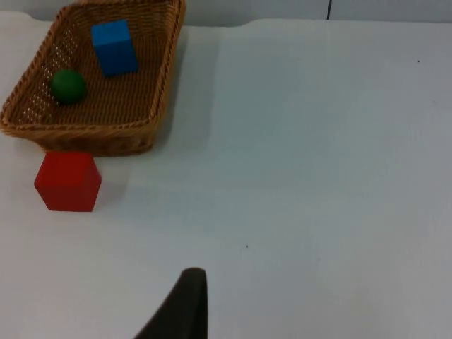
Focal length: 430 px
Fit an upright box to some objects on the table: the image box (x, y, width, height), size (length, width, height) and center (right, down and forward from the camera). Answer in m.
- red cube: [35, 152, 66, 60], [0.051, 0.047, 0.049], [-0.169, 0.017, 0.474] m

